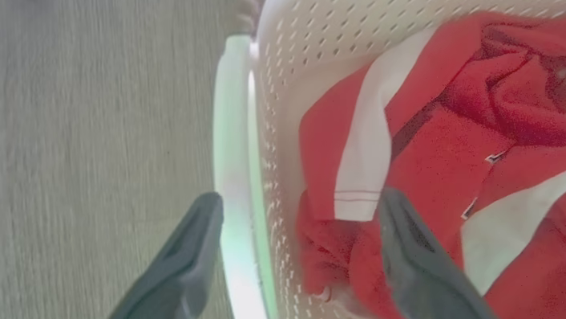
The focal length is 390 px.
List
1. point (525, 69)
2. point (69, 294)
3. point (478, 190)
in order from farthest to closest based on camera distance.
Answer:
point (69, 294)
point (525, 69)
point (478, 190)

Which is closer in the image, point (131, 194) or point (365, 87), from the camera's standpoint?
point (365, 87)

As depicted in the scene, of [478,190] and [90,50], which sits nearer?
[478,190]

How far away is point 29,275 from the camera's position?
0.907 ft

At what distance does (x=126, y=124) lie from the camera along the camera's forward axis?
286mm

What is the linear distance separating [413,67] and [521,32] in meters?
0.079

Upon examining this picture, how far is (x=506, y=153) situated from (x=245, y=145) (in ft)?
0.515

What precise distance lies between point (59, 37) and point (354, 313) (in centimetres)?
27.8

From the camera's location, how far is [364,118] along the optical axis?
0.782 ft

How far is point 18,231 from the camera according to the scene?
27.7 centimetres

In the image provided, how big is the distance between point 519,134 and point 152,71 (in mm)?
245

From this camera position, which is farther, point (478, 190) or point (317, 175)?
point (317, 175)

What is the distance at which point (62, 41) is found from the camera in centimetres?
28.8

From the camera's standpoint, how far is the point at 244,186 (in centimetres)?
12.4

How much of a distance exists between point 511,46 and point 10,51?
1.120 feet

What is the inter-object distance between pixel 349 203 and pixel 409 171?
0.130 feet

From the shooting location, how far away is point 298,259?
0.249 metres

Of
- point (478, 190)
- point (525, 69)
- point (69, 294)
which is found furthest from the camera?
point (69, 294)

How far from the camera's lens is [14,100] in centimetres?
28.3

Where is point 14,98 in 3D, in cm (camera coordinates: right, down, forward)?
(-18.6, -4.2, 28.3)

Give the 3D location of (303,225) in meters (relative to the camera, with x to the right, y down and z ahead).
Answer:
(0.013, 0.041, 0.246)

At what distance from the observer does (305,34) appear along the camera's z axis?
0.729ft

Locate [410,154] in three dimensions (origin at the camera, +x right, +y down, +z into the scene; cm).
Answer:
(7.4, -0.3, 22.4)
